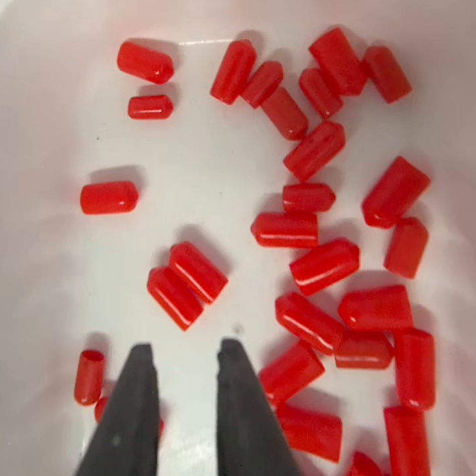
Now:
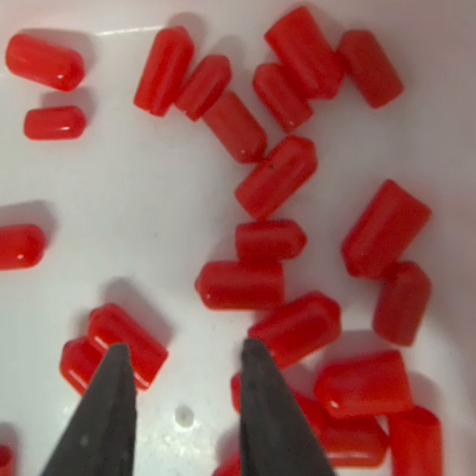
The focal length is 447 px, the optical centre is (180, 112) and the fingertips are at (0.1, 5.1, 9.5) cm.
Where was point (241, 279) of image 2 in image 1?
[285, 226]
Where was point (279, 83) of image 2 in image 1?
[319, 83]
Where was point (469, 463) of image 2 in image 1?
[455, 370]
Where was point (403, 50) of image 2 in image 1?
[412, 61]
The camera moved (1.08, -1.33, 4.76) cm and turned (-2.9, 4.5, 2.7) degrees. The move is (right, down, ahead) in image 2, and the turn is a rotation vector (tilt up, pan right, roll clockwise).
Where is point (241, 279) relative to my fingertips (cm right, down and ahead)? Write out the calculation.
In image 1: (285, 226)
Lens distortion: small
Without the rotation = (285, 226) rotated by (2.9, -4.5, -2.7) degrees = (252, 197)
Shift in y = 197 − 279 = -82 px
Pixels from centre = 197 − 112 = 85 px
Depth = (focal length × move down − pixels from centre × move ahead) ÷ shift = (447 × (-1.33) − 85 × 4.76) ÷ (-82) = (-594.51 − 404.6) ÷ (-82) = -999.11 ÷ (-82) = 12.2 cm
Right of the camera ≈ 1.7 cm
Down from the camera ≈ 4.3 cm
From the fingertips = (right, down, depth) − fingertips = (1.7, 4.3, 12.2) − (0.1, 5.1, 9.5) = (1.6, -0.8, 2.7) cm
If I closed now, would that point be between the fingertips? no
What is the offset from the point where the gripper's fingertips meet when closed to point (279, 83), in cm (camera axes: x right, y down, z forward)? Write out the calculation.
In image 1: (319, 83)
Lens distortion: small
Without the rotation = (319, 83) rotated by (2.9, -4.5, -2.7) degrees = (280, 55)
Shift in y = 55 − 83 = -28 px
Pixels from centre = 55 − 112 = -57 px
Depth = (focal length × move down − pixels from centre × move ahead) ÷ shift = (447 × (-1.33) − (-57) × 4.76) ÷ (-28) = (-594.51 − (-271.32)) ÷ (-28) = -323.19 ÷ (-28) = 11.5 cm
Right of the camera = (x − centre x) × depth ÷ focal length = (279 − 180) × 11.5 ÷ 447 = 2.5 cm
Down from the camera = (y − centre y) × depth ÷ focal length = (83 − 112) × 11.5 ÷ 447 = -0.7 cm
From the fingertips = (right, down, depth) − fingertips = (2.5, -0.7, 11.5) − (0.1, 5.1, 9.5) = (2.4, -5.8, 2.0) cm
If I closed now, would that point be between the fingertips? no
